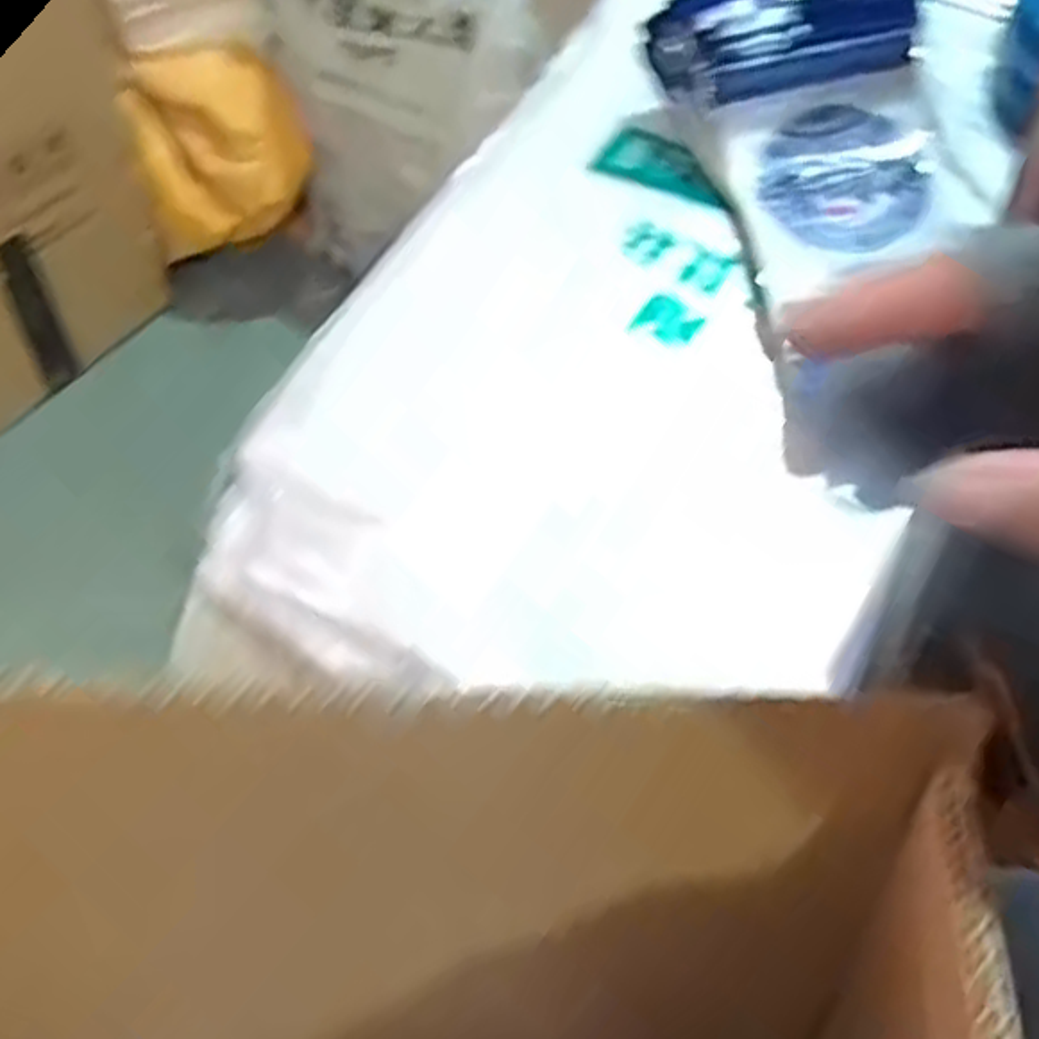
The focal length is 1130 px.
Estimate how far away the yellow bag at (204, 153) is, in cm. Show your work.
Endpoints: (192, 47), (250, 242)
Real size ≈ 23.7 cm
Apparent size = sqrt((250 - 192)^2 + (242 - 47)^2) = 203 px
Distance from the camera = focal length * real size / apparent size = 1130 * 23.7 / 203 = 131.9 cm
